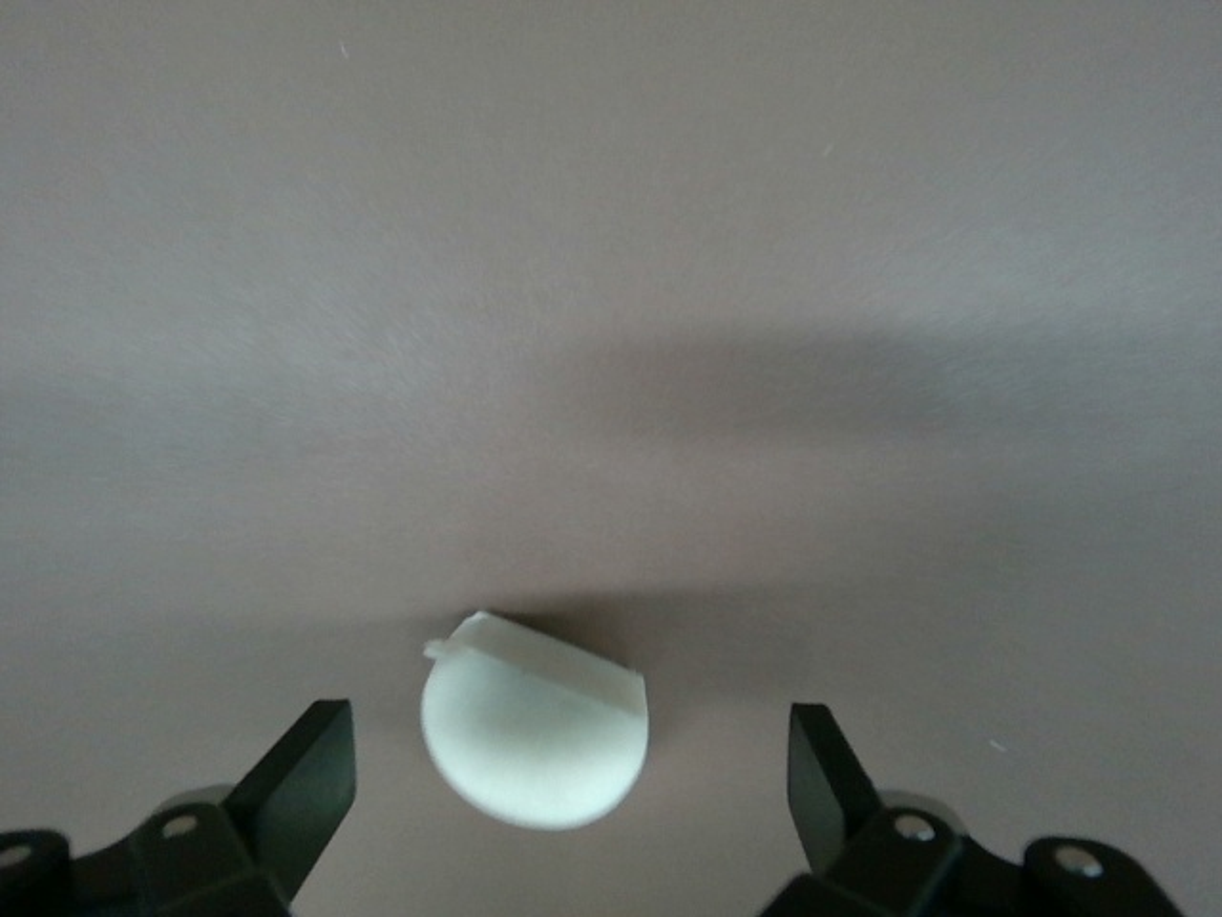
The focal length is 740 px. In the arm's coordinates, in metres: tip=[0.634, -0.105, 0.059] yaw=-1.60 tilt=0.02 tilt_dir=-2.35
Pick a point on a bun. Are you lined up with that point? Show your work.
Bun: pixel (537, 747)
Spot straight below the gripper: (579, 664)
Offset right in the image ≈ -0.011 m
Offset up in the image ≈ -0.019 m
Image right, in the arm's axes = (cos(yaw), sin(yaw)) = (cos(-1.60), sin(-1.60)) = (-0.029, -1.000)
Image up, in the arm's axes = (-sin(yaw), cos(yaw)) = (1.000, -0.029)
Move = offset right × image right + offset up × image up = -0.011 × (-0.029, -1.000) + (-0.019) × (1.000, -0.029) = (-0.019, 0.012) m
New position = tip + move = (0.634, -0.105) + (-0.019, 0.012) = (0.615, -0.093) m
Distance to move = √((-0.019)² + 0.012²) = 0.022 m
Lined up (within 0.02 m)? 0.022 ≥ 0.02, so no
